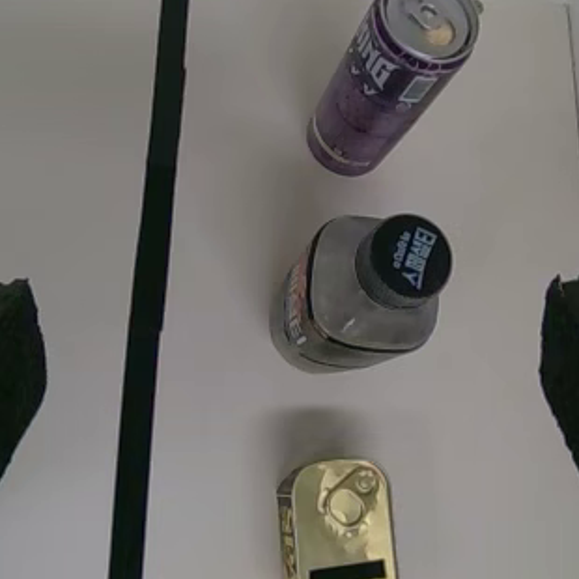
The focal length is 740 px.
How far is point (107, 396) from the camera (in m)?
0.420
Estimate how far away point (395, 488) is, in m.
0.453
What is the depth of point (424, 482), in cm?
45.9
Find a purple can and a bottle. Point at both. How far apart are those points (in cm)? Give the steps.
Purple can: at (415, 36), depth ≈ 36.9 cm
Bottle: at (357, 299), depth ≈ 33.6 cm
Difference across the image ≈ 13.4 cm
Depth difference = 36.9 − 33.6 = 3.3 cm
Straight-line distance = √(difference across the image² + depth difference²) = √(13.4² + 3.3²) = 13.8 cm
